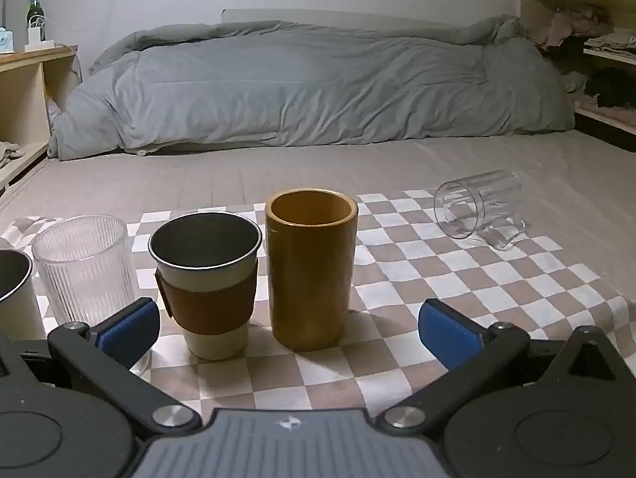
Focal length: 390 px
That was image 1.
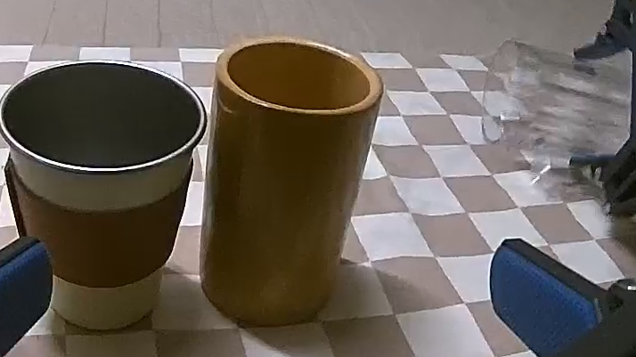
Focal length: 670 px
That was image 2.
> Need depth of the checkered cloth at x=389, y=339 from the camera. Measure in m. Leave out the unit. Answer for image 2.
0.300
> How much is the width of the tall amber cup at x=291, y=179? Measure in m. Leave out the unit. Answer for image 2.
0.066
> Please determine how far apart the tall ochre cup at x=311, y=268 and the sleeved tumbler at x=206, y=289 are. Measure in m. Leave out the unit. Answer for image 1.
0.077
